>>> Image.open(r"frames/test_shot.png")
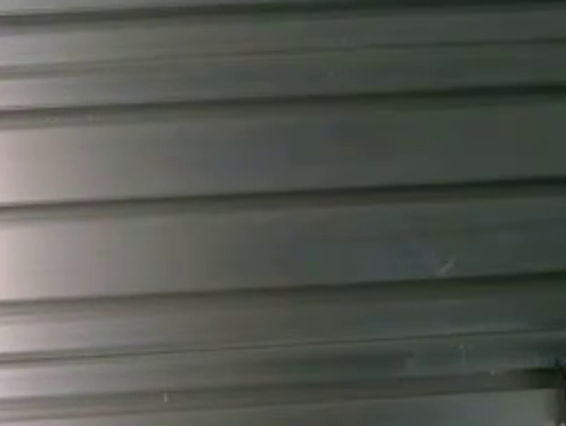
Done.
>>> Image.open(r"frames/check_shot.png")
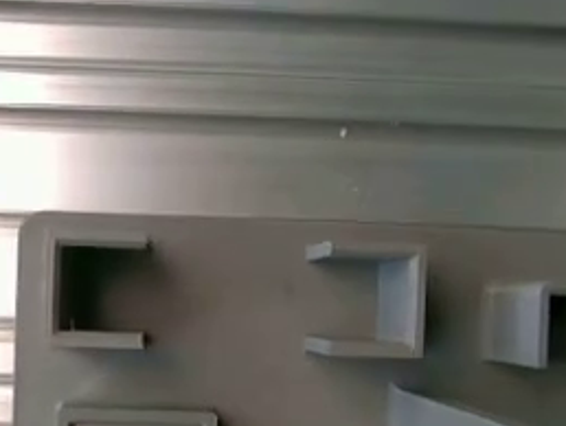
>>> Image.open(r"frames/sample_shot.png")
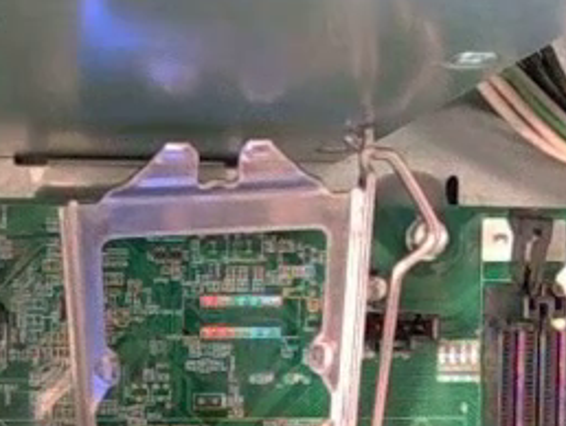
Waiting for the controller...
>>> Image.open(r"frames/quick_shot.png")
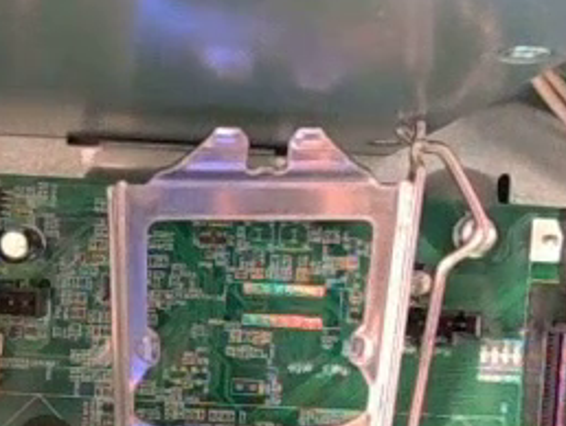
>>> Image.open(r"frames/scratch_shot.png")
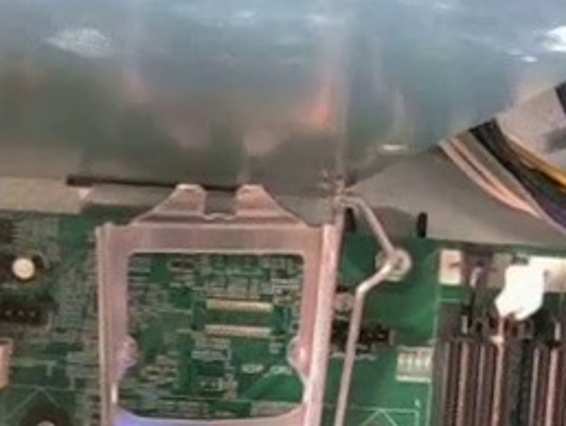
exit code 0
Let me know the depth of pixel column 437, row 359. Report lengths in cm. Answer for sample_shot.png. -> 16.6
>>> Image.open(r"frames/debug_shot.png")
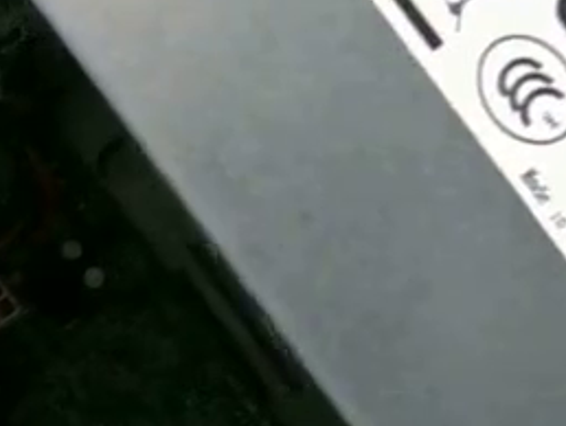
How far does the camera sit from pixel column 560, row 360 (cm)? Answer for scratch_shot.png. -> 20.1
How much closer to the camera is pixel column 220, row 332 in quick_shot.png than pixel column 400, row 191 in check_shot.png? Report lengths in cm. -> 18.3
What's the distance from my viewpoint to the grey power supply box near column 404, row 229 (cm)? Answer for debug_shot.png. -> 6.2
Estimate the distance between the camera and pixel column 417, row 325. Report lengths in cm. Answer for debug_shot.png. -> 6.1
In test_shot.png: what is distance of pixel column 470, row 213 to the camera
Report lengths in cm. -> 37.6
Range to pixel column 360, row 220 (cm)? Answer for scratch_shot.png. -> 21.1
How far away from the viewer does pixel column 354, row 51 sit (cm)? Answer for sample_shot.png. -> 9.4
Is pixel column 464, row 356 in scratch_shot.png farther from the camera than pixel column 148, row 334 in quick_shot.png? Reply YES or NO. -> YES
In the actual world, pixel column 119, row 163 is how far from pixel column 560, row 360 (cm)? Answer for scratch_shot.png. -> 10.8
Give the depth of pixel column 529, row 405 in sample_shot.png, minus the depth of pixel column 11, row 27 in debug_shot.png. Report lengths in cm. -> -4.3
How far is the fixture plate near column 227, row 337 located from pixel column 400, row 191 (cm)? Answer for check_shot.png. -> 8.7
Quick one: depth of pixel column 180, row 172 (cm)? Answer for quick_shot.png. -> 13.2
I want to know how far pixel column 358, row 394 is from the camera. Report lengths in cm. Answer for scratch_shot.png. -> 20.2
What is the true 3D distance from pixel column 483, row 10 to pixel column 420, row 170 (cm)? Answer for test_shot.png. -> 7.4
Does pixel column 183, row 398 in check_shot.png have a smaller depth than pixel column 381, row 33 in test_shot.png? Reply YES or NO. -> YES
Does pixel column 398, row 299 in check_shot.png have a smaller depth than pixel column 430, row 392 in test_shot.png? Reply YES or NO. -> YES
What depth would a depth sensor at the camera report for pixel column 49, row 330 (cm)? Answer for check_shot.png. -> 27.4
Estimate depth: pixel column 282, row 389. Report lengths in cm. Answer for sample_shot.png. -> 15.9
